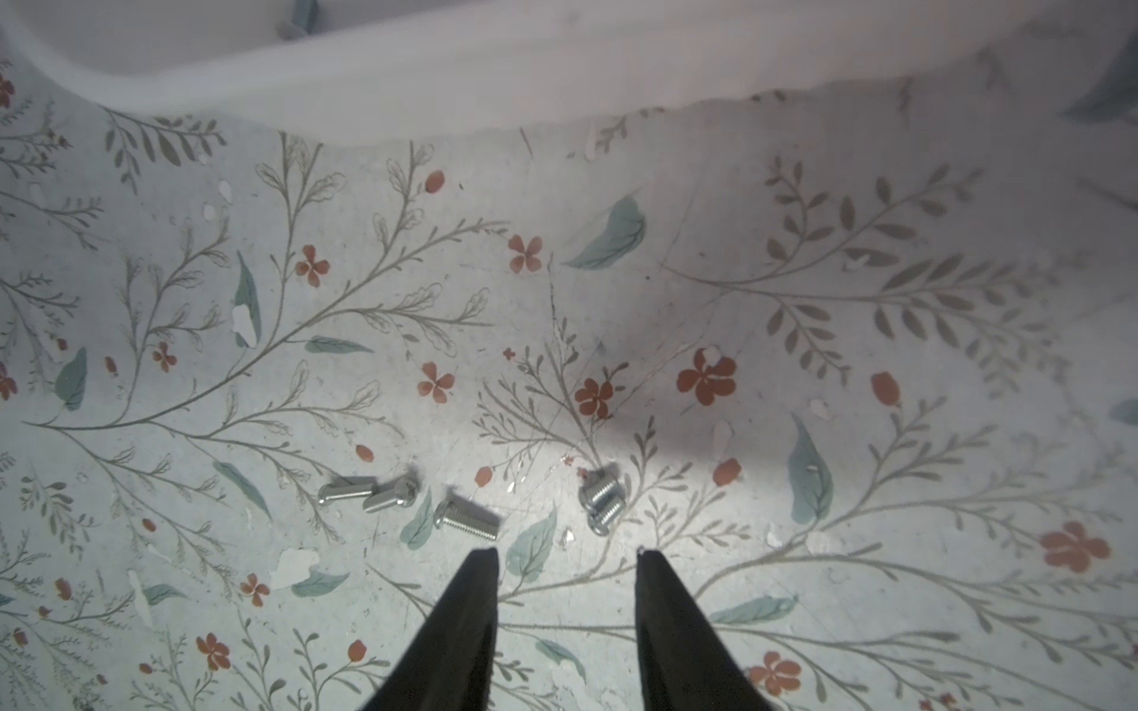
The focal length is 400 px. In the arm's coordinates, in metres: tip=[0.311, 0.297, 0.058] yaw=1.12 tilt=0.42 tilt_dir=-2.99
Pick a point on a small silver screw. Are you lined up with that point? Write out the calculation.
Small silver screw: at (594, 492)
Where the gripper would land: (595, 494)
Offset right in the picture ≈ 0.000 m
Offset up in the picture ≈ 0.001 m
Picture right, in the arm's axes = (cos(yaw), sin(yaw)) = (cos(1.12), sin(1.12)) = (0.436, 0.900)
Picture up, in the arm's axes = (-sin(yaw), cos(yaw)) = (-0.900, 0.436)
Move = offset right × picture right + offset up × picture up = 0.000 × (0.436, 0.900) + 0.001 × (-0.900, 0.436) = (-0.001, 0.000) m
Goal = tip + move = (0.311, 0.297) + (-0.001, 0.000) = (0.310, 0.297) m
Distance to move = √((-0.001)² + 0.000²) = 0.001 m
Lined up (within 0.02 m)? 0.001 < 0.02, so yes
